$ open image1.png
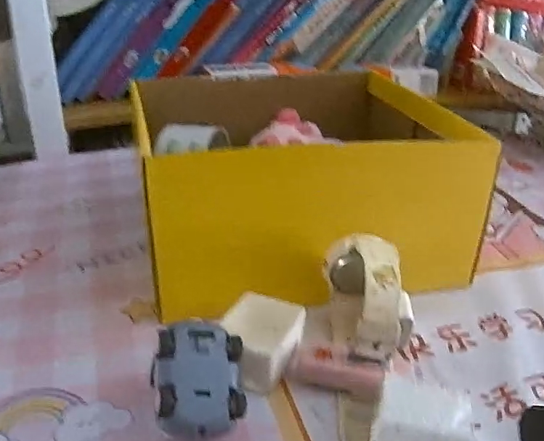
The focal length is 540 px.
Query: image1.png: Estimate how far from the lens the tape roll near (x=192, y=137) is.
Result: 0.437 metres
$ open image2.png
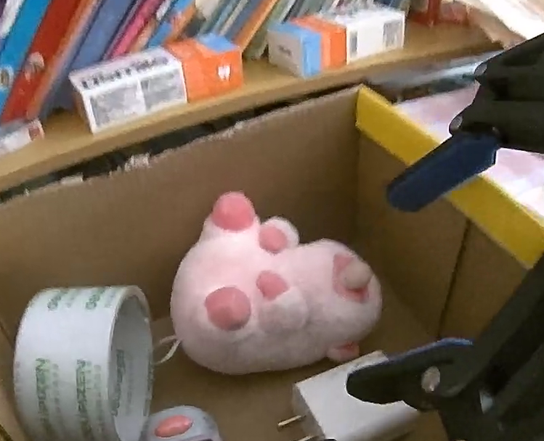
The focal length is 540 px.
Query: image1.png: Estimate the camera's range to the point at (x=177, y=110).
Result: 0.492 metres
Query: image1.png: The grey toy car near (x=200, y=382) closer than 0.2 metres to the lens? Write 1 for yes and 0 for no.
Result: 0
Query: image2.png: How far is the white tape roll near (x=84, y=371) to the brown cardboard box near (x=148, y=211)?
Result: 0.096 metres
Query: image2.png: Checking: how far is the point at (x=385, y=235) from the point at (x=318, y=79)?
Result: 0.229 metres
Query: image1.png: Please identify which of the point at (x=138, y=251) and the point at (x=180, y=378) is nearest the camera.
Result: the point at (x=180, y=378)
